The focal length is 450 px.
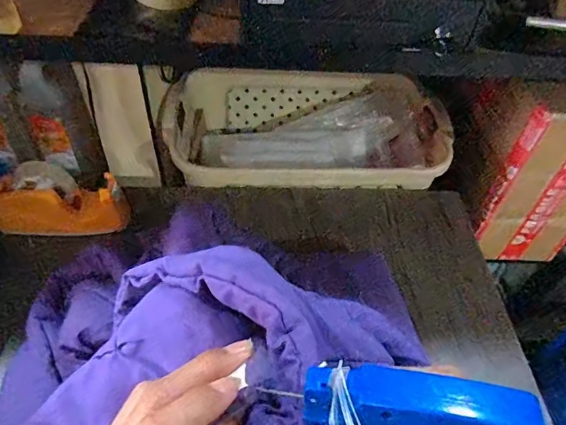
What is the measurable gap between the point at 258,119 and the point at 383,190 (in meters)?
0.424

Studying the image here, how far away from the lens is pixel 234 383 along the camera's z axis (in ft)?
0.658

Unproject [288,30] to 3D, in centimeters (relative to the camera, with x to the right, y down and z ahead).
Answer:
(0.9, -27.0, 66.7)

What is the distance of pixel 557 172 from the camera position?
0.820 metres

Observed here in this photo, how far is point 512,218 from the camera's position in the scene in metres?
0.915

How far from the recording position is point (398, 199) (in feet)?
2.712

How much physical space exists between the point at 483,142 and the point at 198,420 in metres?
0.876

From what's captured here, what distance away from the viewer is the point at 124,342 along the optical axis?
0.384m

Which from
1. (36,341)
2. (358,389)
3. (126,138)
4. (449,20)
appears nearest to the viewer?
(358,389)

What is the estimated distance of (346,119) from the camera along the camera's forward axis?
1.048 metres

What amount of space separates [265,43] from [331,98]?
442 mm

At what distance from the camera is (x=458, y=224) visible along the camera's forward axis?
77.3 cm

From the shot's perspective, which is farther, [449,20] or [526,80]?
[526,80]

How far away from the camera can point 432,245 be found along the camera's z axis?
763 millimetres

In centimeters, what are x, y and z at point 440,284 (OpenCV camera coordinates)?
(25.4, 11.6, 72.0)

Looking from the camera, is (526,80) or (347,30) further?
(526,80)

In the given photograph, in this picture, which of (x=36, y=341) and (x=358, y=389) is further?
(x=36, y=341)

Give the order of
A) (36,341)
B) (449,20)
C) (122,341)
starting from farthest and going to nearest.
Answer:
(449,20), (36,341), (122,341)

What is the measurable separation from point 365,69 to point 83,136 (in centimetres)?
64.1

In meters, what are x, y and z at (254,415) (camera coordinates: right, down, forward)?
(-0.015, 0.103, 0.229)

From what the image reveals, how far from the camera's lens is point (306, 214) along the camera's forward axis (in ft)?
2.601

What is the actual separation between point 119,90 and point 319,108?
485mm

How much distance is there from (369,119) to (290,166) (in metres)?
0.259
